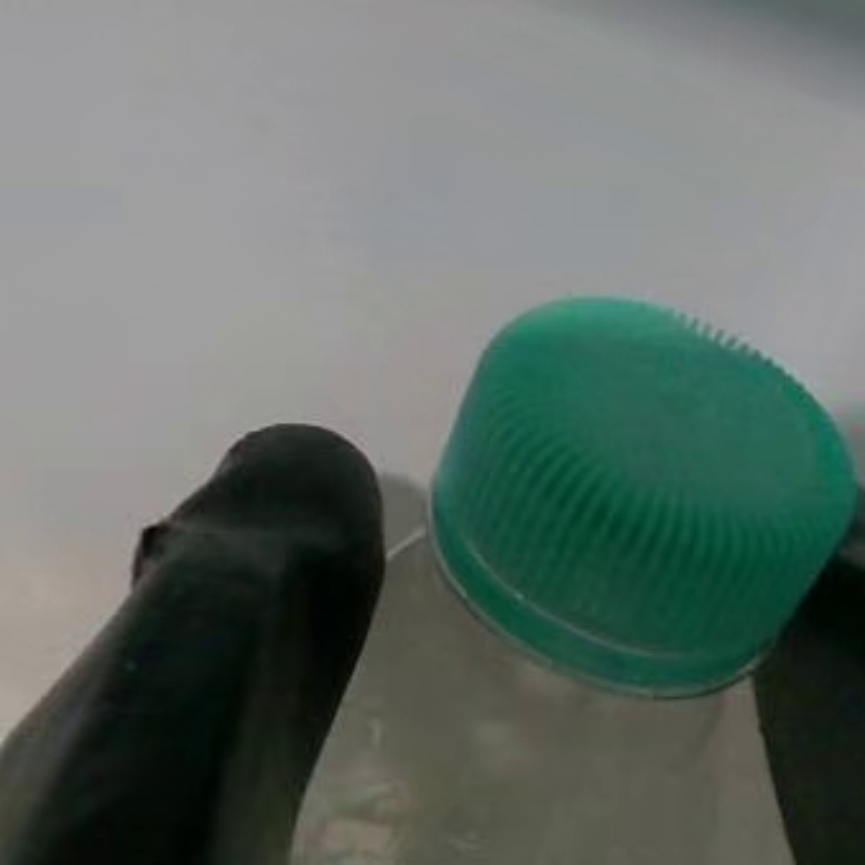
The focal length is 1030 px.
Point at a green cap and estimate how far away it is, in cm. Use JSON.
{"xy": [644, 491], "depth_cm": 7.4}
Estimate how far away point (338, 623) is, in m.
0.074
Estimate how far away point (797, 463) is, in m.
0.080
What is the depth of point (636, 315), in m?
0.086
